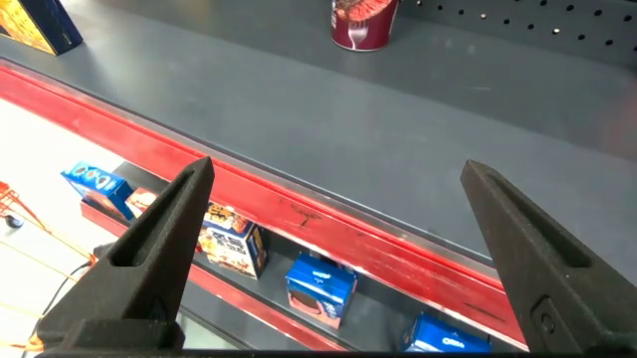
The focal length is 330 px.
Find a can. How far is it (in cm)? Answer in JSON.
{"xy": [361, 16], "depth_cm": 34.9}
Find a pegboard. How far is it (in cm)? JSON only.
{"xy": [580, 28], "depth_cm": 36.3}
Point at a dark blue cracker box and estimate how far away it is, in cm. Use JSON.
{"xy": [103, 188], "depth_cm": 63.3}
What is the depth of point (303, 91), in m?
0.327
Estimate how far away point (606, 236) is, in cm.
24.4
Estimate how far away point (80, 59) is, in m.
0.347
